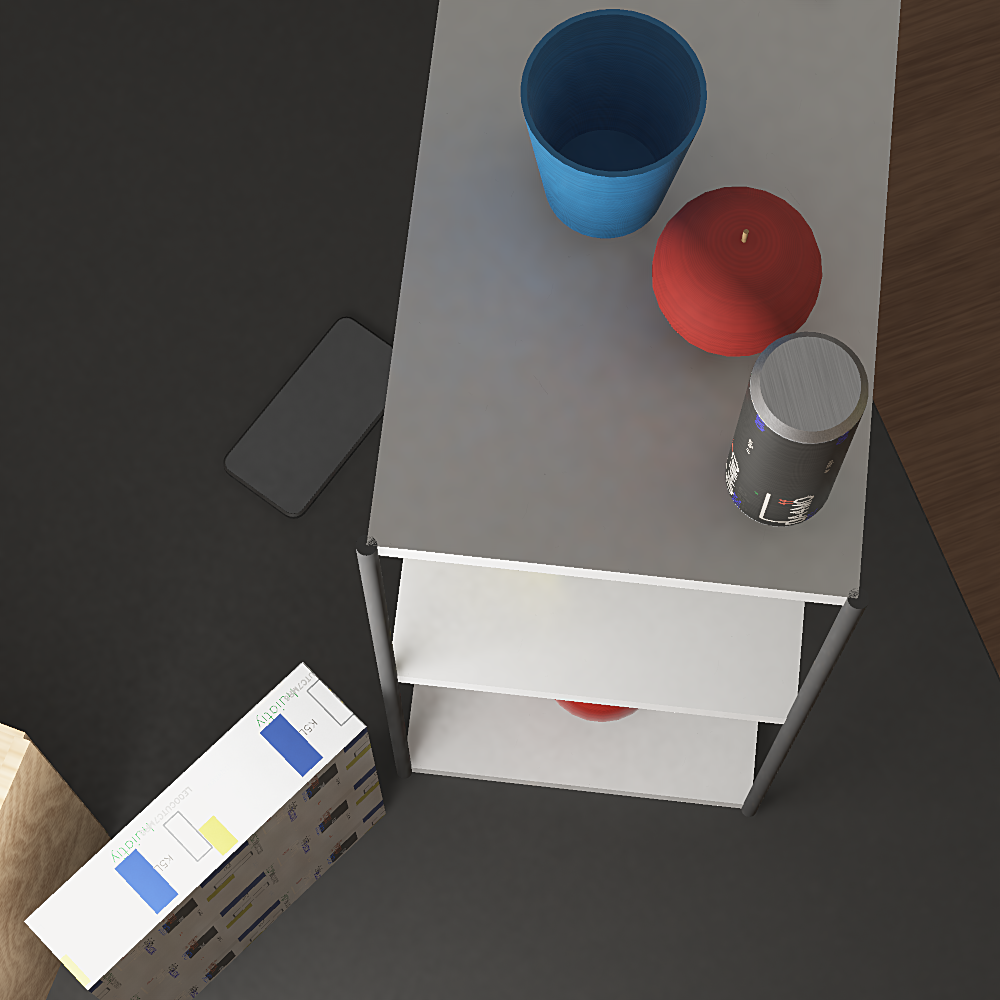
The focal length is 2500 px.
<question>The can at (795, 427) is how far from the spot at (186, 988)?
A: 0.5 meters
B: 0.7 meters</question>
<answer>B: 0.7 meters</answer>
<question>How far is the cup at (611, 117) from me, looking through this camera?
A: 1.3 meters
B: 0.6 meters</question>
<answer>A: 1.3 meters</answer>
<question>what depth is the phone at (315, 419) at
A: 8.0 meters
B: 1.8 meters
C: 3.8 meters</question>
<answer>B: 1.8 meters</answer>
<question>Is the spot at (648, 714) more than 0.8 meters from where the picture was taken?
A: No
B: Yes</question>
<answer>B: Yes</answer>
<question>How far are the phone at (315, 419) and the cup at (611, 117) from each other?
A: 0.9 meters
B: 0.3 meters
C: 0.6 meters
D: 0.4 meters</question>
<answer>C: 0.6 meters</answer>
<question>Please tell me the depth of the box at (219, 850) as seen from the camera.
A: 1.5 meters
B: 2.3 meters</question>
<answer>A: 1.5 meters</answer>
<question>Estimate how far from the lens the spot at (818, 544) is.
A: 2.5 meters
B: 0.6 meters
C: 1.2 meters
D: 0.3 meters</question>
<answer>C: 1.2 meters</answer>
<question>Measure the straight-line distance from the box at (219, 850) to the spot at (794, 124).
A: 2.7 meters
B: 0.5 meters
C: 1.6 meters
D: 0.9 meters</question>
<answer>B: 0.5 meters</answer>
